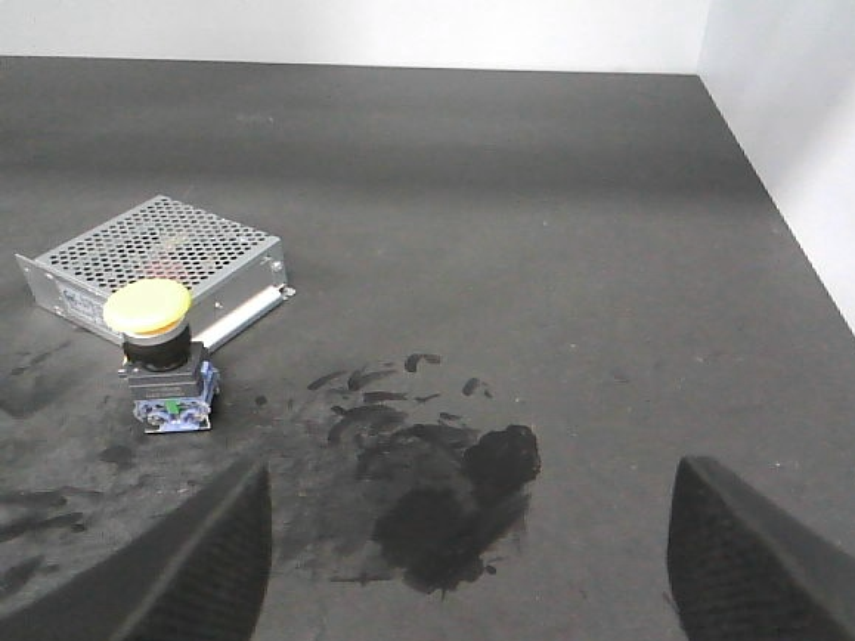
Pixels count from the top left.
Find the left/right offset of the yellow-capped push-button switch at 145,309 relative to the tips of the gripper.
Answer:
Left 148 millimeters.
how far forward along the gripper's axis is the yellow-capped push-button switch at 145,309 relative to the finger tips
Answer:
Roughly 221 millimeters.
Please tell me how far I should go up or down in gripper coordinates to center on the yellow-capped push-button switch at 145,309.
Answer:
Down 42 millimeters.
